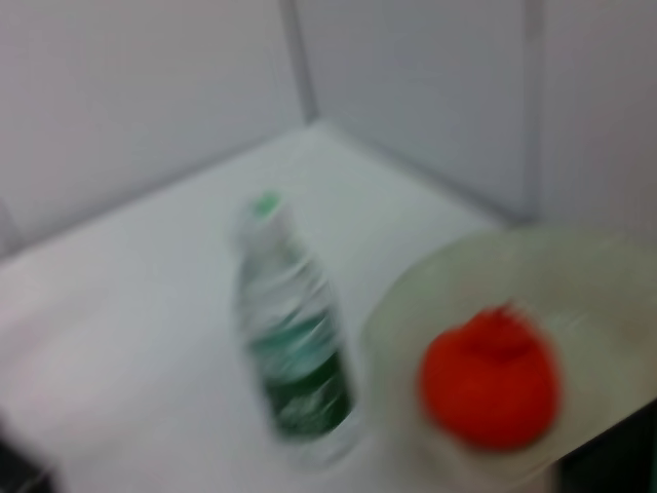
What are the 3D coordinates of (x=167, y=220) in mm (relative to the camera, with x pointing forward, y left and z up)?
(736, 198, 33)

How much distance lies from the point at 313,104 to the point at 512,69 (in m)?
0.398

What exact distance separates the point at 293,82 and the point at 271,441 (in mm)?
532

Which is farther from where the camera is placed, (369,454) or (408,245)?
(408,245)

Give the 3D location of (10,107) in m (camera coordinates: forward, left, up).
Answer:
(0.682, 0.353, 0.153)

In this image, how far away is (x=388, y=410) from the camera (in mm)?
392

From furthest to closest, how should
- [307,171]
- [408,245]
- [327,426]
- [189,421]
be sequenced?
[307,171] > [408,245] > [189,421] > [327,426]

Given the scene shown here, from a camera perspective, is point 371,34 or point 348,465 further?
point 371,34

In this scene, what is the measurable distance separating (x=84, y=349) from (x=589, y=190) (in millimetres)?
452

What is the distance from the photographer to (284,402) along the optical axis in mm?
376

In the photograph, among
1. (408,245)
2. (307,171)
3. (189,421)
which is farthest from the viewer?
(307,171)

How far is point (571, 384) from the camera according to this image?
0.415m

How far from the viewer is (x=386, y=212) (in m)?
0.646

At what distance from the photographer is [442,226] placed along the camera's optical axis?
603mm

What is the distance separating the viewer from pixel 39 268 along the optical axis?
2.321ft

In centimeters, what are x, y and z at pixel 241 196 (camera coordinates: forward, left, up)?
(74.3, 11.2, 6.1)

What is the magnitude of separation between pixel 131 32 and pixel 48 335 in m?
0.347

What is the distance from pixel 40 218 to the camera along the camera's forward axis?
0.752 m

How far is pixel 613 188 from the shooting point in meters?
0.457

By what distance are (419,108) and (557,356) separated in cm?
29.7

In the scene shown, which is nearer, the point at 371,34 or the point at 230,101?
the point at 371,34

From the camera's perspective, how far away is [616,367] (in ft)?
1.361

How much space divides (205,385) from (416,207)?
0.914 ft
